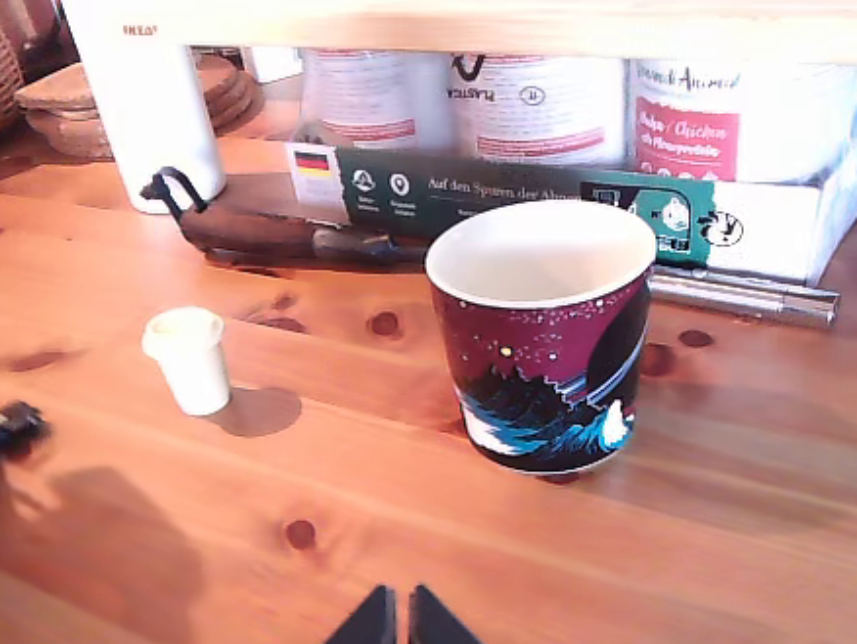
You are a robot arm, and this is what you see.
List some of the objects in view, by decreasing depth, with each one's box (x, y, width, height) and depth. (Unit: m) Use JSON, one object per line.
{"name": "white food can", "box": [305, 49, 149, 102], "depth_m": 0.510}
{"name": "white food can", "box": [448, 55, 178, 111], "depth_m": 0.450}
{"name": "small white cup", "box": [143, 305, 88, 112], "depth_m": 0.402}
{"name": "purple patterned cup", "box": [427, 200, 228, 274], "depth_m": 0.303}

